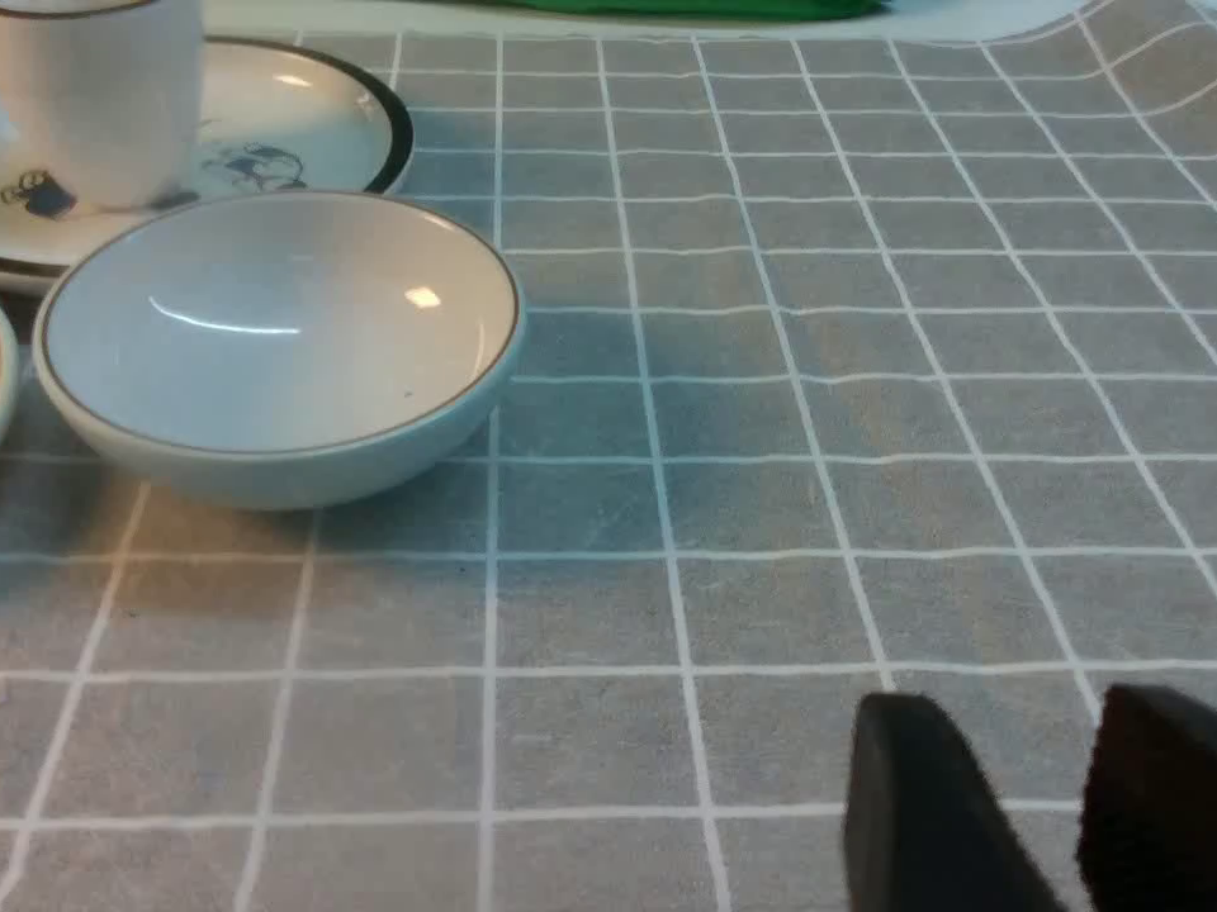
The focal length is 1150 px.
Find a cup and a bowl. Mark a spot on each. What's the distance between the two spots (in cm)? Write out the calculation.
Cup: pixel (89, 61), depth ≈ 37.3 cm
Bowl: pixel (275, 340), depth ≈ 36.1 cm
Difference across the image ≈ 11.1 cm
Depth difference = 37.3 − 36.1 = 1.2 cm
Straight-line distance = √(difference across the image² + depth difference²) = √(11.1² + 1.2²) = 11.2 cm
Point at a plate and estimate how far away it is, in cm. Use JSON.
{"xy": [303, 128], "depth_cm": 47.9}
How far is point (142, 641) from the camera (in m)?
0.289
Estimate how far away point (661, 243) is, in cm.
43.9
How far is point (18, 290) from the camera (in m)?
0.370
